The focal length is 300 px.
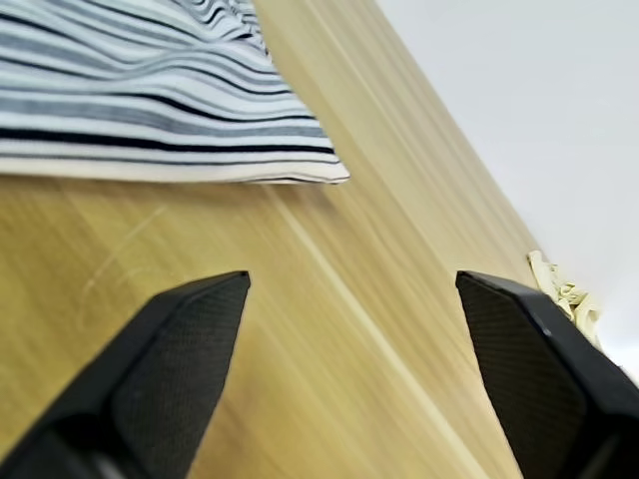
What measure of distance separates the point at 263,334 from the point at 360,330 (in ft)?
0.212

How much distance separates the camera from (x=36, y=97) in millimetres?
103

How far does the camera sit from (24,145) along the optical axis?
9.6 cm

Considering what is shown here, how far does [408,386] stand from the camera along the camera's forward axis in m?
0.183

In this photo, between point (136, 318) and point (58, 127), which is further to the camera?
point (58, 127)

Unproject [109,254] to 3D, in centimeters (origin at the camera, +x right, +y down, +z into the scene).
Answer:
(-7.8, 0.0, 11.0)

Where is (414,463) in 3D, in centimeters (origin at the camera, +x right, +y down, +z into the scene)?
(4.7, 10.9, 15.9)

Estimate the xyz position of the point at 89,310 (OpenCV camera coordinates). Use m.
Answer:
(-0.078, 0.018, 0.100)

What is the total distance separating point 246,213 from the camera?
0.158 metres

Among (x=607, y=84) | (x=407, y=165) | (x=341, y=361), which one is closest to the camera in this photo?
(x=341, y=361)

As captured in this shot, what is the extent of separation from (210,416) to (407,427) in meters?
0.127

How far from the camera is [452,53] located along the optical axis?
0.545m

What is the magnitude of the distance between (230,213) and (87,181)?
5.6cm

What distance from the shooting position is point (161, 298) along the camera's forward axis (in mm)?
67

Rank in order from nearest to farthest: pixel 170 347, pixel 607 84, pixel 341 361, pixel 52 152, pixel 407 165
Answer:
pixel 170 347
pixel 52 152
pixel 341 361
pixel 407 165
pixel 607 84

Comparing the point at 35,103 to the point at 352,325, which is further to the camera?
the point at 352,325

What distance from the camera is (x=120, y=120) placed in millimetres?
117

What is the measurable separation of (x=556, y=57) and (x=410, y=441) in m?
0.627

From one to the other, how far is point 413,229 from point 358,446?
191mm

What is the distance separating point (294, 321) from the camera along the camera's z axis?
150 millimetres

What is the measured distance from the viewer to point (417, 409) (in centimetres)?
17.9

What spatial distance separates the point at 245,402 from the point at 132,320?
0.072 m

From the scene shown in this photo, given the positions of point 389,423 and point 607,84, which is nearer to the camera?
point 389,423
